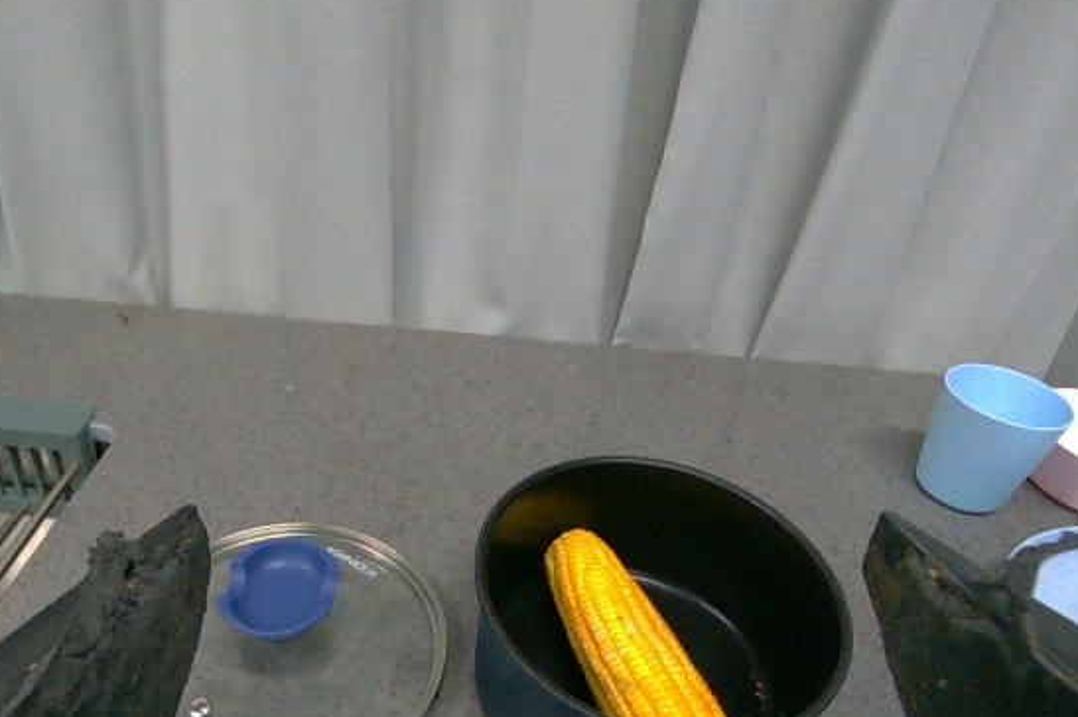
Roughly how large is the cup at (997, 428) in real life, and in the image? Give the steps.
Real span: about 10.3 cm
Endpoints: (970, 511), (1016, 373)
Span in pixels = sqrt((1016 - 970)^2 + (511 - 373)^2) = 145 px
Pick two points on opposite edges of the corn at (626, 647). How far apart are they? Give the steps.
Real span: about 4.4 cm
Endpoints: (585, 675), (665, 623)
Span in pixels = sqrt((665 - 585)^2 + (675 - 623)^2) = 95 px
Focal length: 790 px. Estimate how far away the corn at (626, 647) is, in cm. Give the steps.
Distance from the camera = focal length * real span / span in pixels = 790 * 4.4 / 95 = 36.6 cm
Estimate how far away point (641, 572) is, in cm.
45.8
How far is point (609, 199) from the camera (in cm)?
63.0
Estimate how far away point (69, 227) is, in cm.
68.1
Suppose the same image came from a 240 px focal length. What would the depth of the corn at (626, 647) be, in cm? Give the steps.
Distance from the camera = focal length * real span / span in pixels = 240 * 4.4 / 95 = 11.1 cm
